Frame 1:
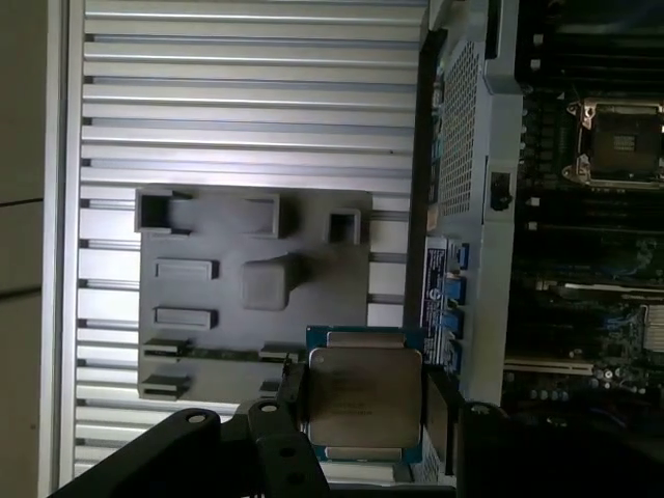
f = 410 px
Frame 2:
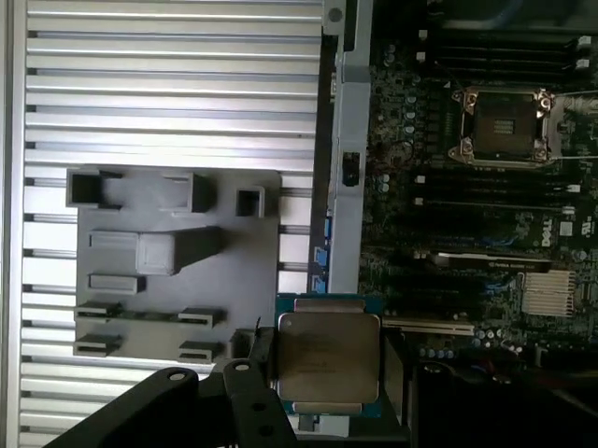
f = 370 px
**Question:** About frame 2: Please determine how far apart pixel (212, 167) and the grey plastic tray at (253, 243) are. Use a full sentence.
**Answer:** The vector from pixel (212, 167) to the grey plastic tray at (253, 243) has a length of 3.6 inches.

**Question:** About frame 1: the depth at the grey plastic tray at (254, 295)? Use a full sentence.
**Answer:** The camera sees the grey plastic tray at (254, 295) at a depth of 9.8 inches.

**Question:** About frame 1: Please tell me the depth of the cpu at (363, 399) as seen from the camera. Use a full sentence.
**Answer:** Along the camera's viewing axis, the cpu at (363, 399) is 6.1 inches out.

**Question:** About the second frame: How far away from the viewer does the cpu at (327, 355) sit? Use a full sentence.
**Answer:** The cpu at (327, 355) has a depth from the camera of 6.1 inches.

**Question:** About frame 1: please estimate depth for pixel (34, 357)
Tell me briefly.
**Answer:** From the lens, pixel (34, 357) is about 51.0 inches away.

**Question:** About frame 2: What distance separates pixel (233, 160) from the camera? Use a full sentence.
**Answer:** By my estimate, pixel (233, 160) is 15.4 inches from the camera.

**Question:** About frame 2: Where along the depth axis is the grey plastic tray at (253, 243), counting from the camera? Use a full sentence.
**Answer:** The camera sees the grey plastic tray at (253, 243) at a depth of 15.3 inches.

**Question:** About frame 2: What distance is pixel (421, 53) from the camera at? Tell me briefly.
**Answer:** Pixel (421, 53) appears at a camera distance of 13.4 inches.

